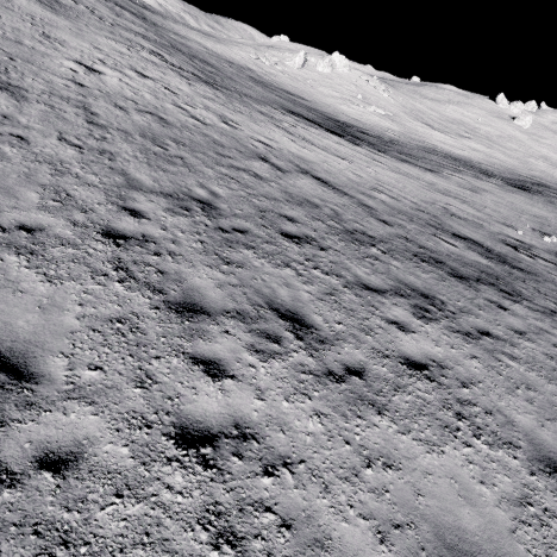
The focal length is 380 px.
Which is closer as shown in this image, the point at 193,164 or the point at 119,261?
the point at 119,261

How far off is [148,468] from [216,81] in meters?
25.9

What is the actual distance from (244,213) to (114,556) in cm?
732

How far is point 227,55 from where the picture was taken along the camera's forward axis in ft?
147

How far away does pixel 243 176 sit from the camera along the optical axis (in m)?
11.6

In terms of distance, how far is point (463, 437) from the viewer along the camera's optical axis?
5.85 metres

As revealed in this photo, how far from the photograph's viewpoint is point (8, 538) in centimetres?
317

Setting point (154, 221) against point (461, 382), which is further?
point (154, 221)

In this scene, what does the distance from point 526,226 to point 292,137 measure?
1303cm

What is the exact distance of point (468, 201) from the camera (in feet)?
68.5

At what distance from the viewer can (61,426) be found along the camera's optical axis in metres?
3.96

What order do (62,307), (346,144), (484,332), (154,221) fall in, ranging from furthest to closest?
(346,144)
(484,332)
(154,221)
(62,307)

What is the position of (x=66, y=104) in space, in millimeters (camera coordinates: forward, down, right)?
(11397, -5588, -6787)

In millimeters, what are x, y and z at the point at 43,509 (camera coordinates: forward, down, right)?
(3389, 1942, -2005)

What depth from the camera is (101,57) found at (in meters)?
17.7

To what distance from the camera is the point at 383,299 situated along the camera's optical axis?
838cm

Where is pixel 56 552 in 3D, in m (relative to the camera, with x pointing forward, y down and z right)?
(3.21, 2.16, -1.77)

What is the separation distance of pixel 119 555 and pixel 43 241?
472 cm

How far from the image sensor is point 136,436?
4.16m

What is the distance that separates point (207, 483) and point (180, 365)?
150cm

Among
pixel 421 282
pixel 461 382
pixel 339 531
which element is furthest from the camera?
pixel 421 282

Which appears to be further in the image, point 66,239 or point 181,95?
point 181,95

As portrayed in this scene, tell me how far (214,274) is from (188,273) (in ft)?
1.61
